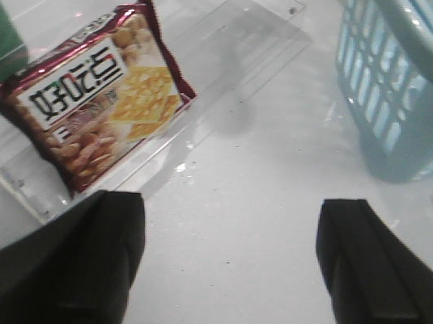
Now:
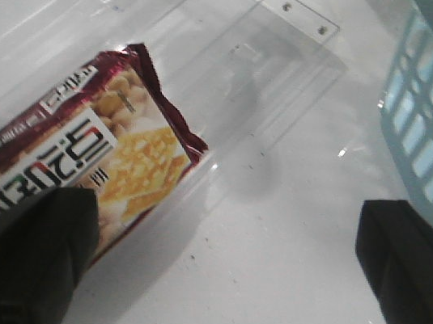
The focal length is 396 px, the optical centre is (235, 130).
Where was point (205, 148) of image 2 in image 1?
[195, 95]
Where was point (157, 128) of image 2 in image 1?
[157, 66]
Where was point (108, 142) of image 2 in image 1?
[120, 69]
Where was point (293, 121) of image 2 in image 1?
[267, 80]
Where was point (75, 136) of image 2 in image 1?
[97, 59]
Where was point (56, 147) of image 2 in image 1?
[83, 64]
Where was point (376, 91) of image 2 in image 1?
[334, 54]
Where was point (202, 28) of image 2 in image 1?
[196, 13]
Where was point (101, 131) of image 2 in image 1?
[116, 59]
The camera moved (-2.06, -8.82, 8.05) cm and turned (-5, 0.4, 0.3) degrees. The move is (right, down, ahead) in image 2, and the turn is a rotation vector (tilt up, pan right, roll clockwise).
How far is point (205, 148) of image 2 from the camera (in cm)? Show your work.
Match in image 1: (195, 95)
Lens distortion: small
With the camera's turn undone = (195, 95) rotated by (5, -0.4, -0.3) degrees = (191, 60)
Parallax in y = 60 - 148 = -88 px
Pixels from centre = 60 - 130 = -70 px
Depth = (focal length * move down - pixels from centre * move ahead) / parallax = (396 * (-8.82) - (-70) * 8.05) / (-88) = (-3492.72 - (-563.5)) / (-88) = -2929.22 / (-88) = 33.3 cm
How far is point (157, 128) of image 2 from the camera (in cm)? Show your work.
Match in image 1: (157, 66)
Lens distortion: small
With the camera's turn undone = (157, 66) rotated by (5, -0.4, -0.3) degrees = (152, 30)
Parallax in y = 30 - 128 = -98 px
Pixels from centre = 30 - 130 = -100 px
Depth = (focal length * move down - pixels from centre * move ahead) / parallax = (396 * (-8.82) - (-100) * 8.05) / (-98) = (-3492.72 - (-805)) / (-98) = -2687.72 / (-98) = 27.4 cm
